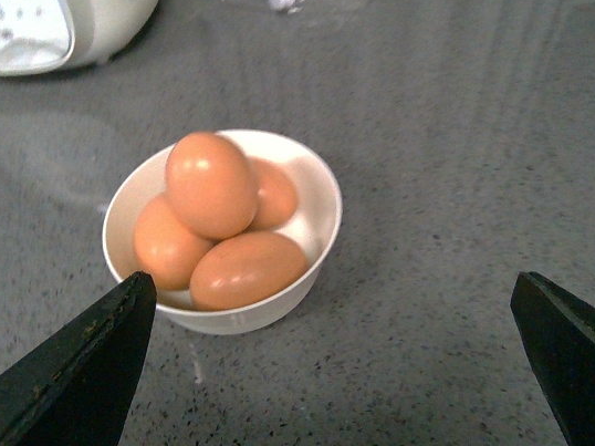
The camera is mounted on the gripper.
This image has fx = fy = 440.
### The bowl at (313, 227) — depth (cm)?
About 24.1 centimetres.

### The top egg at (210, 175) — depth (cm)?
About 18.9 centimetres.

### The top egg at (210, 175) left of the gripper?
Yes.

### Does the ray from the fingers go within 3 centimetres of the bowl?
No.

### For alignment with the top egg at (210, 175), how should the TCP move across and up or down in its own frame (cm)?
Left: 4.2 centimetres and down: 2.1 centimetres.

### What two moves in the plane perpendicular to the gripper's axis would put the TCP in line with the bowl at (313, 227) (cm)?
Right: 0.5 centimetres and down: 7.0 centimetres.

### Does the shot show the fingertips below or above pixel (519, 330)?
Above.

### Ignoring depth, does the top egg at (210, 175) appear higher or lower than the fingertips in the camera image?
Higher.

